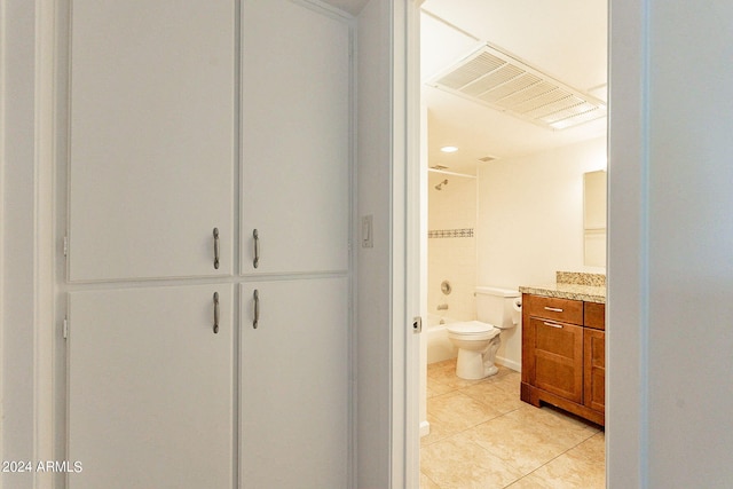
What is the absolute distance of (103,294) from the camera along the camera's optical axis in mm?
1020

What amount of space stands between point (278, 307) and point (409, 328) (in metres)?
0.51

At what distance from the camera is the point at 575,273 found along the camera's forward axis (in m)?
3.07

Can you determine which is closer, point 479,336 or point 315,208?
point 315,208

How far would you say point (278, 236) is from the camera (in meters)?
1.29

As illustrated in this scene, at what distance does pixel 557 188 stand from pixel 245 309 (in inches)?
123

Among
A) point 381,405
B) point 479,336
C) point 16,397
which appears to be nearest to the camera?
point 16,397

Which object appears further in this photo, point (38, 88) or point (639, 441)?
point (38, 88)

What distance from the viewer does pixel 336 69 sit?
143 centimetres

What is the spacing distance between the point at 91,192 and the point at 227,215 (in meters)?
0.38

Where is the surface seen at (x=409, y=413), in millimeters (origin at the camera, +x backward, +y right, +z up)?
(-1255, 161, -636)

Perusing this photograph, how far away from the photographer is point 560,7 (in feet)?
4.50

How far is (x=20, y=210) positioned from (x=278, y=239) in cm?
71

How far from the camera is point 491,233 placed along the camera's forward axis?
12.7ft

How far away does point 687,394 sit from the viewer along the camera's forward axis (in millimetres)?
575

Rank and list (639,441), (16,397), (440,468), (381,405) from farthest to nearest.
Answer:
(440,468), (381,405), (16,397), (639,441)

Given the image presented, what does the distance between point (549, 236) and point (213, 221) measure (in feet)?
10.3

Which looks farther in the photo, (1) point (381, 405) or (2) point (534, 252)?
(2) point (534, 252)

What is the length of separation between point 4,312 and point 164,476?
693 mm

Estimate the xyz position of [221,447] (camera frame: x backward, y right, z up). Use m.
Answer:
(-1.18, -0.51, -0.72)

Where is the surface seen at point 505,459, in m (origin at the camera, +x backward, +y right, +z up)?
(-1.98, 0.82, -1.28)

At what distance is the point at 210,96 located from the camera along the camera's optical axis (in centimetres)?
117

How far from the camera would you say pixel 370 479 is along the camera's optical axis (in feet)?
4.37
